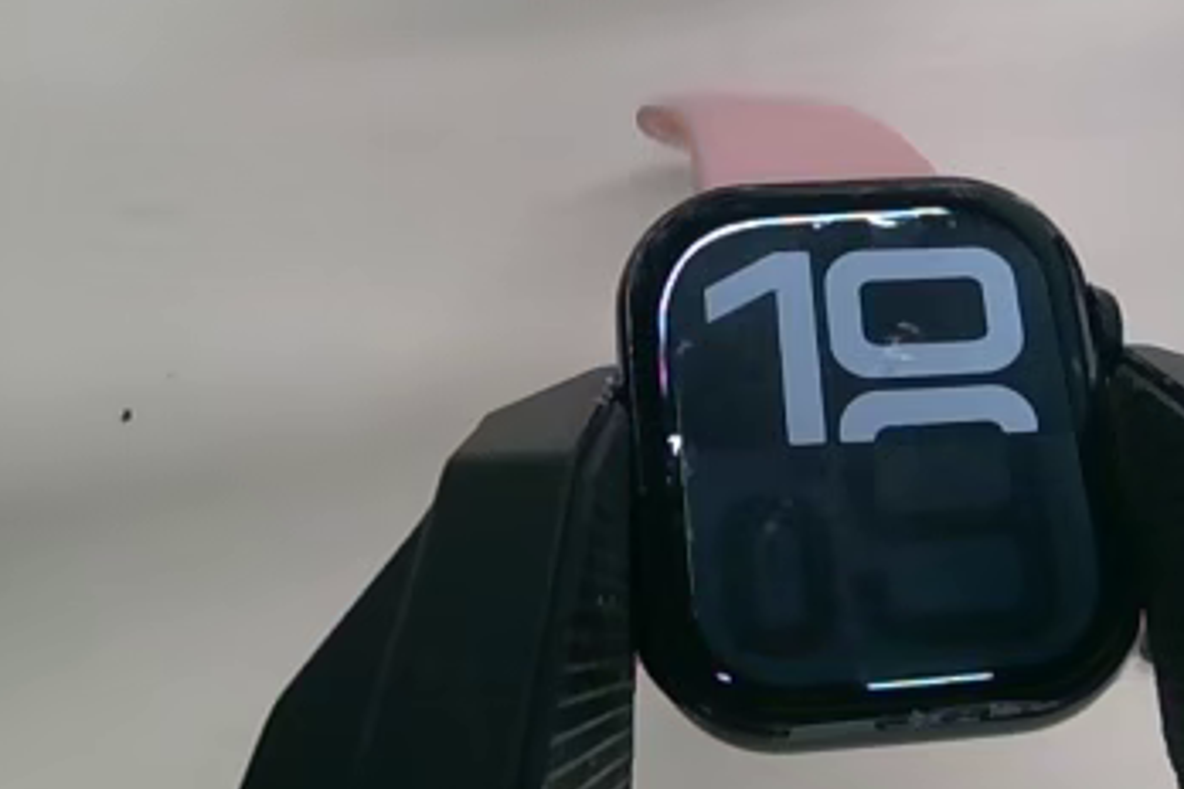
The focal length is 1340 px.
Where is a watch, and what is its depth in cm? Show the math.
Pixel: (879, 539)
Opposite edges: (856, 180), (895, 737)
Apparent span = √((895 − 856)² + (737 − 180)²) = 558 px
Actual span ≈ 3.9 cm
Distance from the camera = focal length × actual span / apparent span = 1340 × 3.9 / 558 = 9.4 cm
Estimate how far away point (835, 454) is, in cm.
9.2
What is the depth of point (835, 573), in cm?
8.8
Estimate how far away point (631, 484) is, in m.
0.09
